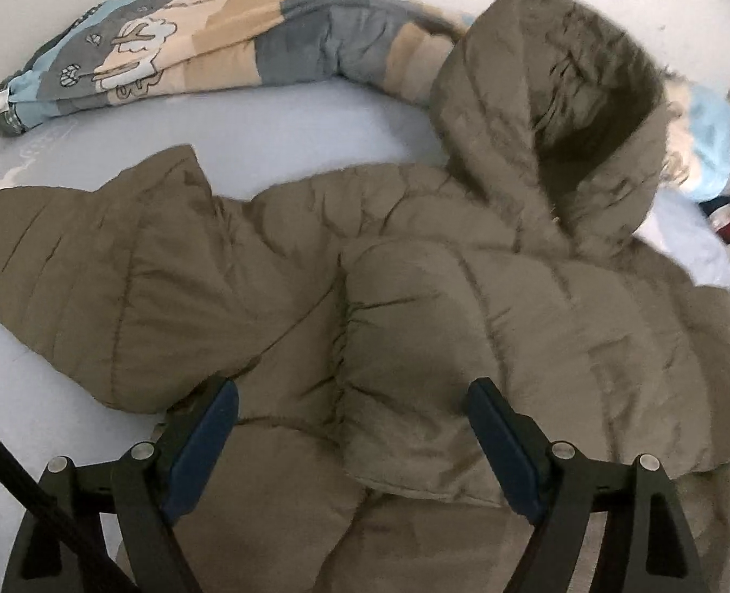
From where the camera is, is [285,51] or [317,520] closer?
[317,520]

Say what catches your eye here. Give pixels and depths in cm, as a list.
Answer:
- light blue bed sheet (300, 134): 32.8 cm
- rolled patterned blanket (220, 48): 32.6 cm
- olive quilted hooded jacket (410, 308): 13.6 cm
- hood (545, 108): 28.3 cm

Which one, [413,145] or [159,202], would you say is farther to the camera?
[413,145]

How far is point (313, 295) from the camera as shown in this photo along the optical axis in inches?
7.32

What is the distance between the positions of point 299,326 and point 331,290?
31 mm

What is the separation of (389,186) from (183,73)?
36.5cm

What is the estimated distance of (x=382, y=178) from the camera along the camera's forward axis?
254 mm

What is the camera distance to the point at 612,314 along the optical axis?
6.99 inches

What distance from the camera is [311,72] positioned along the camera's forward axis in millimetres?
381

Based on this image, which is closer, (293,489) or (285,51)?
(293,489)

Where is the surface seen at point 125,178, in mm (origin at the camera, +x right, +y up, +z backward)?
(-184, 90, -197)

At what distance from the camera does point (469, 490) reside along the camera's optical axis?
0.357 feet

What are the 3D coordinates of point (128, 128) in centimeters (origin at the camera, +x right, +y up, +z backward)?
(-31.4, 22.4, -32.2)

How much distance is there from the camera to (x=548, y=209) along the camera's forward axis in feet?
0.87

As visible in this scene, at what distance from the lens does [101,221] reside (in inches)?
7.09

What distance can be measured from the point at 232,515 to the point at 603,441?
18.2 cm

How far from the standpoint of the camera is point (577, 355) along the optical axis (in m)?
0.16
